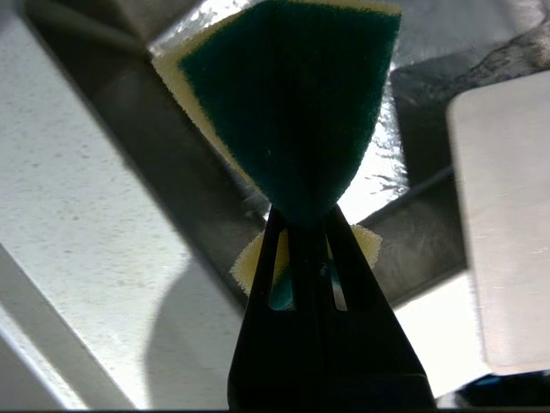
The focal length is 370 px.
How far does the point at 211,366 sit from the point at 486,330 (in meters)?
0.257

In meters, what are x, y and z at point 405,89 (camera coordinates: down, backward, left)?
(-0.155, -0.493, -0.173)

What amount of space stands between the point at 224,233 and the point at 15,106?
0.230 meters

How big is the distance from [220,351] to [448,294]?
0.218 meters

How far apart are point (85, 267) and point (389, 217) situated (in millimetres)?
371

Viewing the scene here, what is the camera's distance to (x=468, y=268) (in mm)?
320

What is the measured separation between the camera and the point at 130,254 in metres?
0.344

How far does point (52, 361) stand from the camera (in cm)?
33.4

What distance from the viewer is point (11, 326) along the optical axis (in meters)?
0.321

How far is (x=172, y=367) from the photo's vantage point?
0.366 metres

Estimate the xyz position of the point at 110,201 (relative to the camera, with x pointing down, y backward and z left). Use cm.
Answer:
(-0.5, -33.5, 14.9)

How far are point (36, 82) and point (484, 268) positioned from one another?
41.7 cm

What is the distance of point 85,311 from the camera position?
1.184 feet

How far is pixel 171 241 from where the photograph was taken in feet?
1.107

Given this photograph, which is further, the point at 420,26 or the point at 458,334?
the point at 420,26

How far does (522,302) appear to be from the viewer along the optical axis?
1.037 feet

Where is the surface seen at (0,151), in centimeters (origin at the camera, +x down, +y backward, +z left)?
(-5.0, -33.6, 25.0)

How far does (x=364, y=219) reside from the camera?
20.35 inches

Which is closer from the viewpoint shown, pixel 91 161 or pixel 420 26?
pixel 91 161

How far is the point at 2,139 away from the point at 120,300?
182 mm

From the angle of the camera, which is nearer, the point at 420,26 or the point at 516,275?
the point at 516,275
